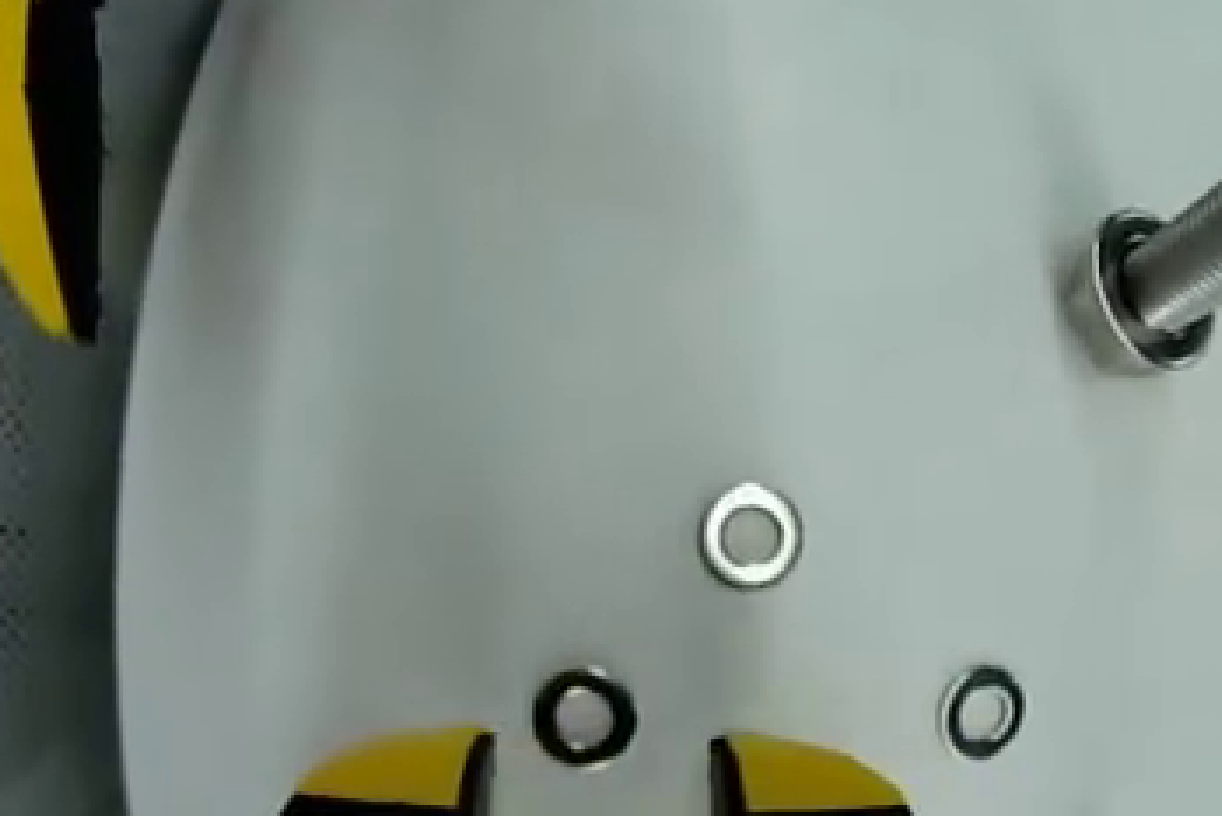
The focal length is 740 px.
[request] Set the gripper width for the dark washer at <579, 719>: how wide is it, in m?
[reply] around 0.019 m
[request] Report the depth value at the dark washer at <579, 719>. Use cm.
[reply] around 13.2 cm
